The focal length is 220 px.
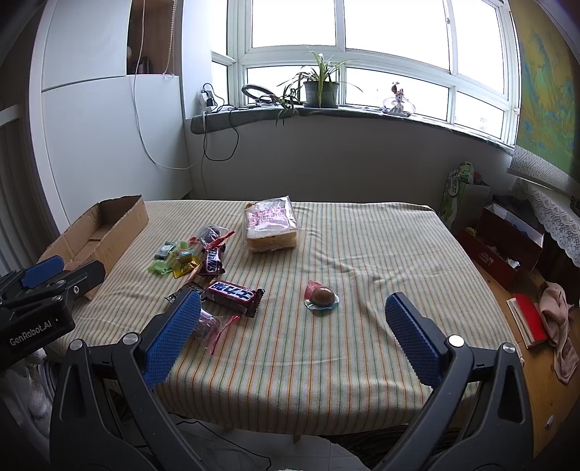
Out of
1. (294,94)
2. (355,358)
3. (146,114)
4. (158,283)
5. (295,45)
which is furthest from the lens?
(295,45)

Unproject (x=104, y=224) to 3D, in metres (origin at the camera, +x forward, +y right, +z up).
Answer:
(0.411, -0.463, 0.011)

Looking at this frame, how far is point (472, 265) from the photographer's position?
280 mm

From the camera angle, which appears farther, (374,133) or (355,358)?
(374,133)

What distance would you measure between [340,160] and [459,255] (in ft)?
1.864

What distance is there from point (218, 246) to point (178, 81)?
76.3cm

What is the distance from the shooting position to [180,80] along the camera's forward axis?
26.13 inches

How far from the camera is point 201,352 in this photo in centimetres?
19.3

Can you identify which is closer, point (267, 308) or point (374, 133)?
point (267, 308)

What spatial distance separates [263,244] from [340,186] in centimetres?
57.8

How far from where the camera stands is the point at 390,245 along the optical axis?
346 millimetres

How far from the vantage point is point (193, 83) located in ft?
2.454

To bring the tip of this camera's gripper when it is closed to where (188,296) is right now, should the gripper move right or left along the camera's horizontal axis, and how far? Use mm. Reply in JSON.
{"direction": "left", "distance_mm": 48}

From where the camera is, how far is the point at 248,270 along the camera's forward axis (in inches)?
12.09

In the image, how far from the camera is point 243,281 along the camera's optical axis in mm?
286

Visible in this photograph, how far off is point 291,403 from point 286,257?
0.210 meters

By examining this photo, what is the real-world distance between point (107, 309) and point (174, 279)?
117 millimetres

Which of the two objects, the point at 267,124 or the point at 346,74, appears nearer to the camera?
the point at 267,124

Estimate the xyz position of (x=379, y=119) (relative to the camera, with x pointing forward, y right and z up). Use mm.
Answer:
(684, 314, 392)

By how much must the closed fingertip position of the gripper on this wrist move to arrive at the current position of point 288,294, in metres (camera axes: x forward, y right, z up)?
(0.137, -0.004, -0.043)

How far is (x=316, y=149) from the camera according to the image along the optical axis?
30.20 inches

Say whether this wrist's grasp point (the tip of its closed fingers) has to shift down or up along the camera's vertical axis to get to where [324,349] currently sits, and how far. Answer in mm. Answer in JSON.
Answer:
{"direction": "down", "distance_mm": 85}

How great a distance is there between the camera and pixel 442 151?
2.282 ft

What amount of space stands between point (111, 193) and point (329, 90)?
0.788 m

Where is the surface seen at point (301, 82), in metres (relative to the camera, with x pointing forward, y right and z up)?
(0.684, 0.036, 0.529)

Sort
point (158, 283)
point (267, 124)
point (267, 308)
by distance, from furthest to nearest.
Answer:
point (267, 124) > point (158, 283) > point (267, 308)

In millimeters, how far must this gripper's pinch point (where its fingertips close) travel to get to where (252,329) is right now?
126
